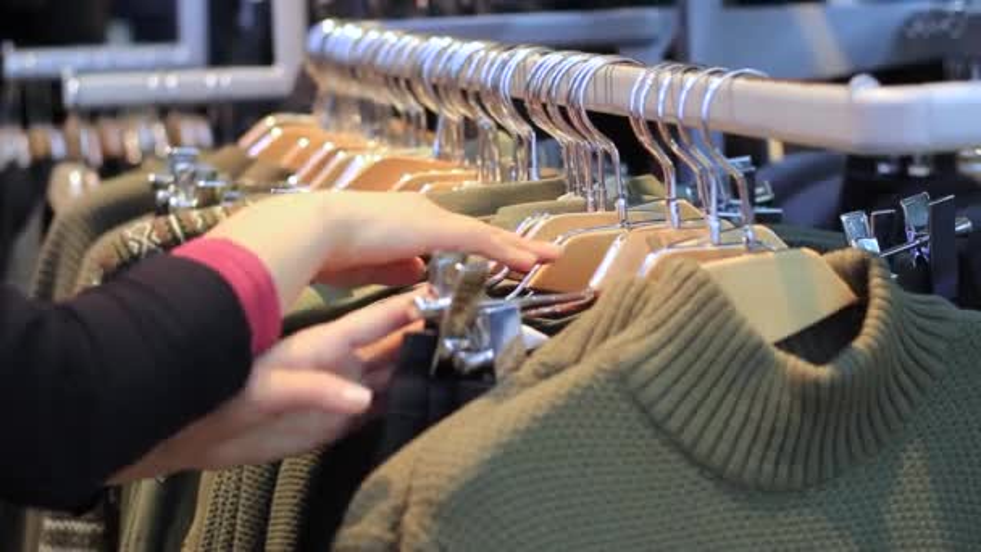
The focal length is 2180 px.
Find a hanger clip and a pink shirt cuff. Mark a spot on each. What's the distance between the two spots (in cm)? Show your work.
Hanger clip: pixel (917, 241), depth: about 183.4 cm
Pink shirt cuff: pixel (242, 284), depth: about 147.4 cm
Offset across the image: about 52.7 cm
Depth offset = 183.4 - 147.4 = 36.0 cm
Straight-line distance = sqrt(offset across the image^2 + depth offset^2) = sqrt(52.7^2 + 36.0^2) = 63.8 cm
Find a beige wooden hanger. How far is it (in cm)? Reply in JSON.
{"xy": [762, 273], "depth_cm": 159.3}
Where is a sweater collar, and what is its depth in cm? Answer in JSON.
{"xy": [775, 383], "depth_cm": 154.2}
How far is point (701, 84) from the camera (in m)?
1.624
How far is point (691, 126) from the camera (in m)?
1.655
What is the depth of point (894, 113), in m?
1.410
